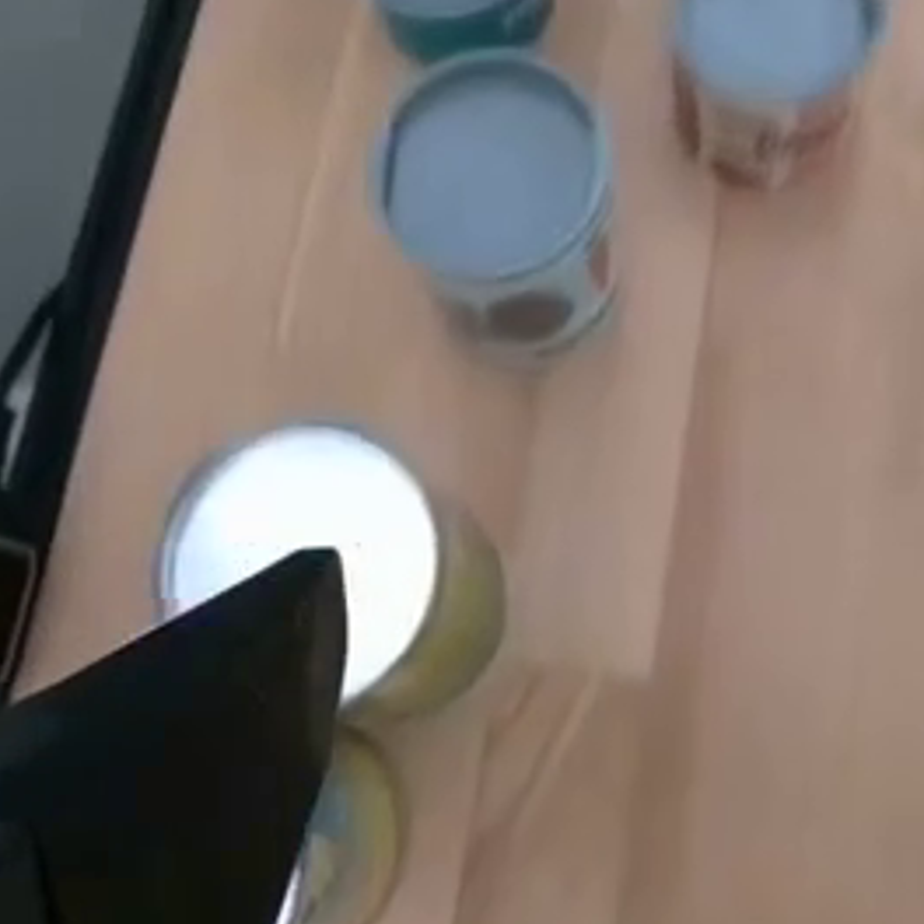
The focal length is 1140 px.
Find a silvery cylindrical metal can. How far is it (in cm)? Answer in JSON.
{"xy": [491, 173], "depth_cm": 30.2}
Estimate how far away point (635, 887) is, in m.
0.322
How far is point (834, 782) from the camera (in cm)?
32.7
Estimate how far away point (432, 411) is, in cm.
36.4
